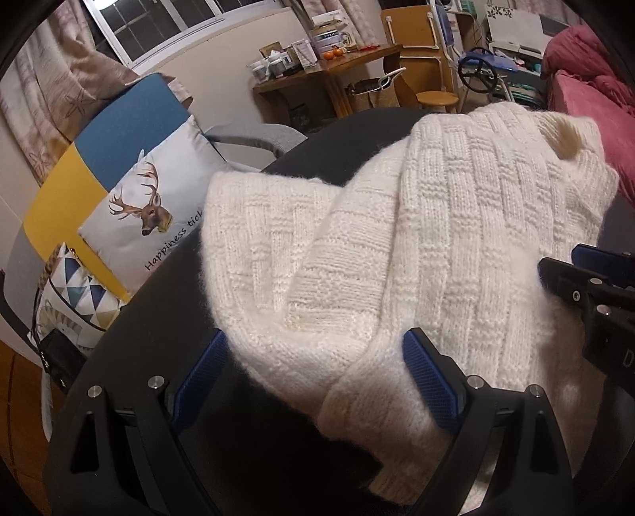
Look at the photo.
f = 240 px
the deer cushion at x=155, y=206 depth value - 56 centimeters.
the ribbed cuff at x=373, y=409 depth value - 9 centimeters.
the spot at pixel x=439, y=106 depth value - 88 centimeters.
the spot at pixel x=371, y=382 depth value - 10 centimeters.
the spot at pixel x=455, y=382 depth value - 7 centimeters.
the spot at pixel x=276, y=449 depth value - 13 centimeters.
